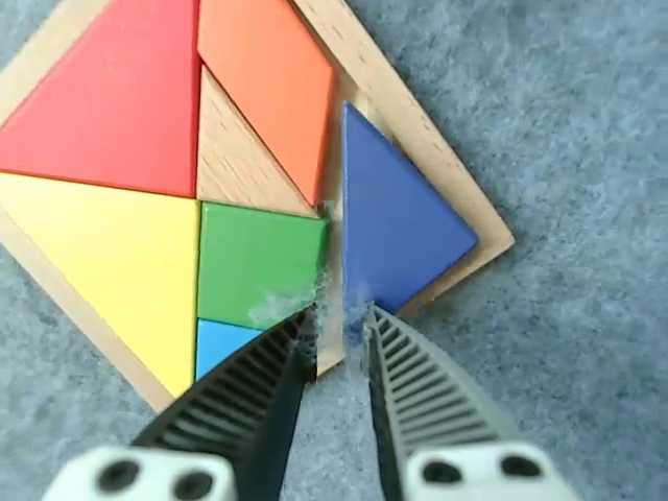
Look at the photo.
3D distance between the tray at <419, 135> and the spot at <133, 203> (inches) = 3
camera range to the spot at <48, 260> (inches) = 5
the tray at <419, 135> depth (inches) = 5
